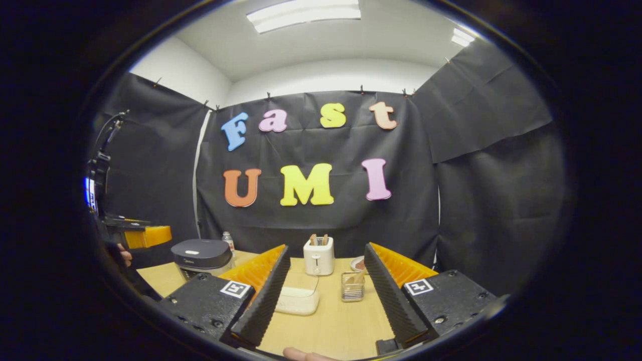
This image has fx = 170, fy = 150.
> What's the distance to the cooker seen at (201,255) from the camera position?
Depth: 38.9 cm.
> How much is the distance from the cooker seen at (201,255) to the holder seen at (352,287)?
It comes to 52.1 cm.
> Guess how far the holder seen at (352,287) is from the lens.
Depth: 40.3 cm.
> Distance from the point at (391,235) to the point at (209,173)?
About 146.9 cm apart.
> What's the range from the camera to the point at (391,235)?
Maybe 95.7 cm.
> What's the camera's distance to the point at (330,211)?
Roughly 102.6 cm from the viewpoint.
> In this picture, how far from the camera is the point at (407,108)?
108.6 cm from the camera.
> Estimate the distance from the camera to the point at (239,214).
It's roughly 103.9 cm from the lens.
